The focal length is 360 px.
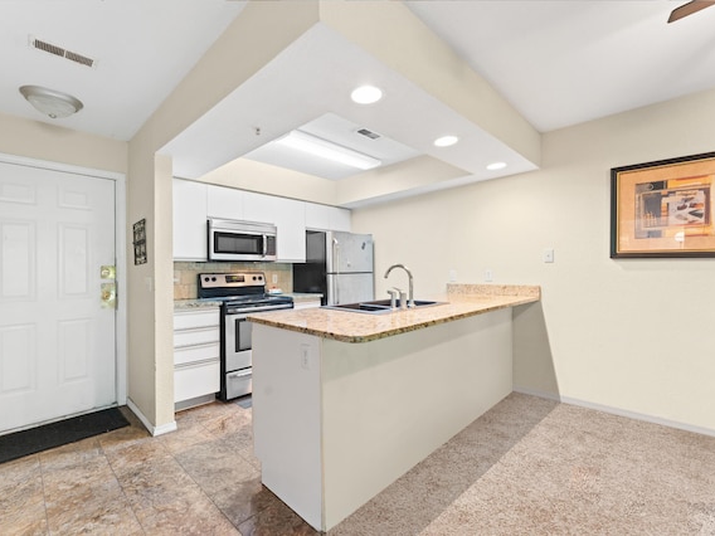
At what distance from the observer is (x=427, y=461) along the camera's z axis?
87.1 inches

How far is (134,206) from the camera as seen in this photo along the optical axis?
3.02 meters

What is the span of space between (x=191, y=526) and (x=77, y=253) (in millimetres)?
2431

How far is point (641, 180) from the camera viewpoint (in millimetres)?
2750

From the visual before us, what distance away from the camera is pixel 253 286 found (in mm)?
4033

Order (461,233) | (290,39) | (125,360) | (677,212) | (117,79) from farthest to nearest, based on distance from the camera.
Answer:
1. (461,233)
2. (125,360)
3. (677,212)
4. (117,79)
5. (290,39)

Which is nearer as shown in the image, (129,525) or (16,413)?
(129,525)

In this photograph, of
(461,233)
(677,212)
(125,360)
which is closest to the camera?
(677,212)

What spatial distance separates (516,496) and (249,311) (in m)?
2.53

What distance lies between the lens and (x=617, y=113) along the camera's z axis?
9.39 ft

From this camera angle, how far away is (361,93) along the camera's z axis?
6.13 ft

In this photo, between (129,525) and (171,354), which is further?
(171,354)

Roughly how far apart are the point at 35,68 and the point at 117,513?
251 centimetres

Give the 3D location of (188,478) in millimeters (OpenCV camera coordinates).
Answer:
(-972, 1206, 2017)

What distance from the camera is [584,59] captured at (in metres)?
2.14

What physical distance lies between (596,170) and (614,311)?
114 centimetres

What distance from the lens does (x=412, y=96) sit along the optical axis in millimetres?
1901

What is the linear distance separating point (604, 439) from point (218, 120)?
3282mm

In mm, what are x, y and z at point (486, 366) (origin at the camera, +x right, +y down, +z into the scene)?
(1064, 818, 2994)

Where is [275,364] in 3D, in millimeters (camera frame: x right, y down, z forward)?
(-435, 504, 1861)

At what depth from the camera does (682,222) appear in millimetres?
2603

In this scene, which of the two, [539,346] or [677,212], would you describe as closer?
[677,212]

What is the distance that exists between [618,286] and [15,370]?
470cm
